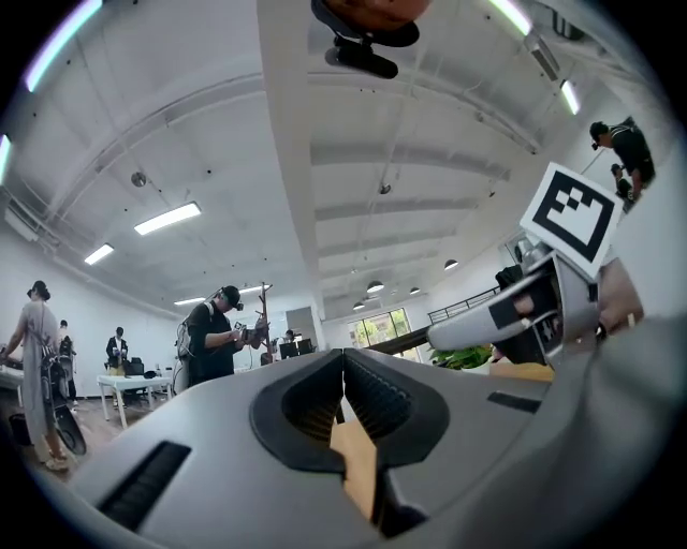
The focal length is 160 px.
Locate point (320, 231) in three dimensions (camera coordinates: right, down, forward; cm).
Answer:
(-60.9, -111.0, 421.6)

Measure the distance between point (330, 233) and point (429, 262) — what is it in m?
5.684

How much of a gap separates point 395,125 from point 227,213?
3.531m

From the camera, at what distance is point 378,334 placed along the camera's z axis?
7208 millimetres

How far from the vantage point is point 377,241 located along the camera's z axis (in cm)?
530.2

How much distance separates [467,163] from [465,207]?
213.7cm

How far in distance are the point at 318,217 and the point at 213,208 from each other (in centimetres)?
226.9

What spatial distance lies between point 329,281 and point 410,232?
3.717m

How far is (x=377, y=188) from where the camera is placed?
11.115 ft

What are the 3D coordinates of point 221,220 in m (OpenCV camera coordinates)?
(-2.598, -1.122, 2.912)

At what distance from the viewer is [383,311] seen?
302.37 inches

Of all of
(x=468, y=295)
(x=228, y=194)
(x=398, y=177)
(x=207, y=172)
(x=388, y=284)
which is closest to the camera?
(x=207, y=172)

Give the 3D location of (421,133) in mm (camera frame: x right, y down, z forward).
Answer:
(1381, -2476, 2189)

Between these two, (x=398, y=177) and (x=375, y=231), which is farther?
(x=375, y=231)

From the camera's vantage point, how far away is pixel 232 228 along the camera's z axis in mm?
3243

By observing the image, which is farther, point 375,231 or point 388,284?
point 388,284

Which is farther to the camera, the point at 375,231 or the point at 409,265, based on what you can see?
the point at 409,265

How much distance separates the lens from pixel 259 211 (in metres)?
3.078

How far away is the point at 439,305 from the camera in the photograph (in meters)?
7.480

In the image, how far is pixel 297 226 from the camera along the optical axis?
153.3cm

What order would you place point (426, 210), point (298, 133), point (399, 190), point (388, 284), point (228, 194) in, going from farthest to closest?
point (388, 284), point (426, 210), point (399, 190), point (228, 194), point (298, 133)

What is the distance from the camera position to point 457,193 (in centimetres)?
397.7

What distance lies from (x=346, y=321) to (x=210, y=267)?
5.899 m
